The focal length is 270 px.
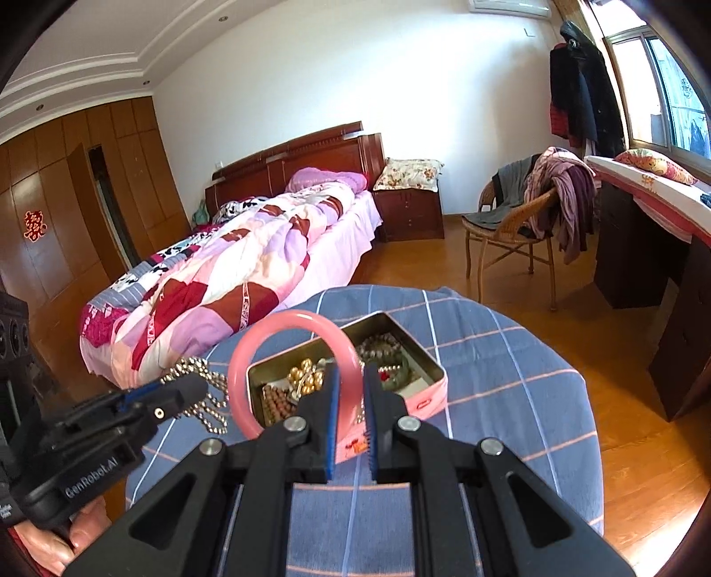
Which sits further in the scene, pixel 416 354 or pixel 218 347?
pixel 218 347

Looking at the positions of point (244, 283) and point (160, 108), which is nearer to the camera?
point (244, 283)

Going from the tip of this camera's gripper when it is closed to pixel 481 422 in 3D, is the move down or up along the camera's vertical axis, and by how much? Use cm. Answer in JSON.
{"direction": "down", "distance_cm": 8.3}

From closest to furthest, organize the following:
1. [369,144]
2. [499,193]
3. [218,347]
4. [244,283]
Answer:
[218,347] < [244,283] < [499,193] < [369,144]

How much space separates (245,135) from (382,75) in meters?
1.534

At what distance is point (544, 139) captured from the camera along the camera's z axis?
1.596 m

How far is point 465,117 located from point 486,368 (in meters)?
2.374

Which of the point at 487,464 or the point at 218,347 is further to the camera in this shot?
the point at 218,347

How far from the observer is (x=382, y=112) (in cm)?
194.4

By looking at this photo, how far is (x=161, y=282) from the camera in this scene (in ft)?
3.170

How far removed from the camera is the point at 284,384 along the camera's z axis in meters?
0.348

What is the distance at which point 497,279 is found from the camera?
142.4cm

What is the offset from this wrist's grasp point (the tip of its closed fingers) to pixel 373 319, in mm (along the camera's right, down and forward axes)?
(35, -15, 235)

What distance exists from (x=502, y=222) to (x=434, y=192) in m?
1.079

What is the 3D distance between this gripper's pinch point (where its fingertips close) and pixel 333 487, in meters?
0.164

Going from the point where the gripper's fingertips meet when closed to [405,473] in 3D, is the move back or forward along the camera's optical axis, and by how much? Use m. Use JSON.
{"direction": "back", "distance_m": 0.064}

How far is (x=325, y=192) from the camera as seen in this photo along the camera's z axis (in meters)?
1.700

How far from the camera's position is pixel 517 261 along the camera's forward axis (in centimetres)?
152.0

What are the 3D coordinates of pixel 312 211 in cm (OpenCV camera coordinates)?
(-17.7, -46.3, 132.4)

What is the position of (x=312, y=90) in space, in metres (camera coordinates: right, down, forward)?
(-0.321, -1.982, 1.957)

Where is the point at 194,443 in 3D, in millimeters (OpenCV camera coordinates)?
(-198, 183, 280)

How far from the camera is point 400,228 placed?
215.2cm

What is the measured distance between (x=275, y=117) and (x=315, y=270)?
207.3cm

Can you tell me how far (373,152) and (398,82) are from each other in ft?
2.418

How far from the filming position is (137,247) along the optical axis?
7.996ft

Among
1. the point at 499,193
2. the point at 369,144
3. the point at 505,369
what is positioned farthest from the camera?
the point at 369,144

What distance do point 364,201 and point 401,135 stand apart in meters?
0.807
